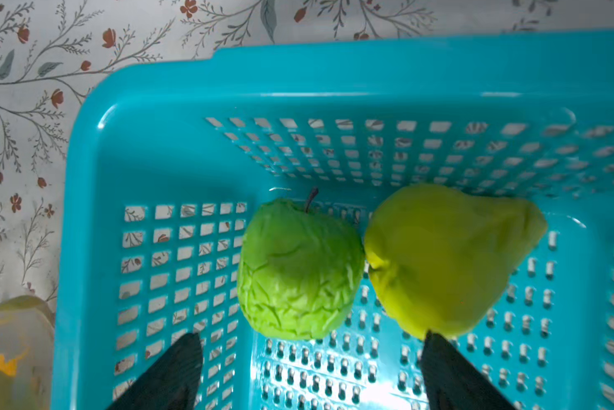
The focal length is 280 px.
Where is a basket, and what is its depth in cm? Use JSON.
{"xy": [582, 123], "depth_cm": 7.7}
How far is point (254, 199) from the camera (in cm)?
19.2
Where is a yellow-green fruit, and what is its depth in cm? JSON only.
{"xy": [447, 242], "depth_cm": 11.0}
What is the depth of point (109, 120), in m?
0.106
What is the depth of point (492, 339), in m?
0.162
